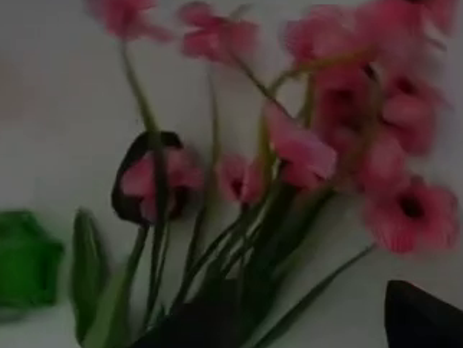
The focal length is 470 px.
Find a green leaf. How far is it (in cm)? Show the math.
Position in the image: (89, 258)
Opposite edges: (86, 331), (92, 216)
Apparent size = √((92 − 86)² + (331 − 216)²) = 115 px
True size ≈ 6.2 cm
Depth = focal length × true size ÷ apparent size = 470 × 6.2 ÷ 115 = 25.3 cm
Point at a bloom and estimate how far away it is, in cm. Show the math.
Position in the image: (411, 217)
Opposite edges: (364, 216), (456, 211)
Apparent size = √((456 − 364)² + (216 − 211)²) = 92 px
True size ≈ 3.8 cm
Depth = focal length × true size ÷ apparent size = 470 × 3.8 ÷ 92 = 19.4 cm
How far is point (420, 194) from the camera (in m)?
0.19
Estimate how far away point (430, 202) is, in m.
0.19
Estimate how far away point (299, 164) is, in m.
0.18
